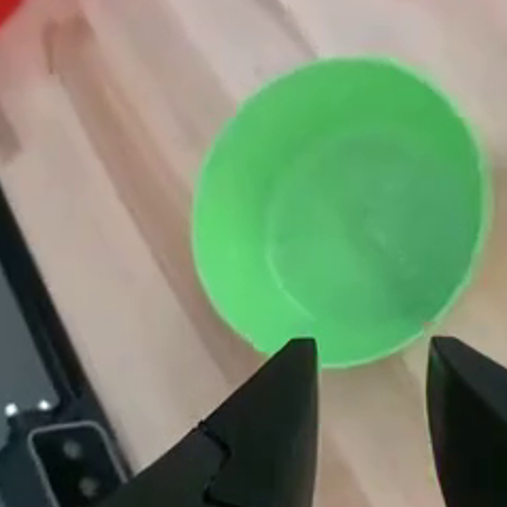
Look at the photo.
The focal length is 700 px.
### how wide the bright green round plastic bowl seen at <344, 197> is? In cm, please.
11.8 centimetres.

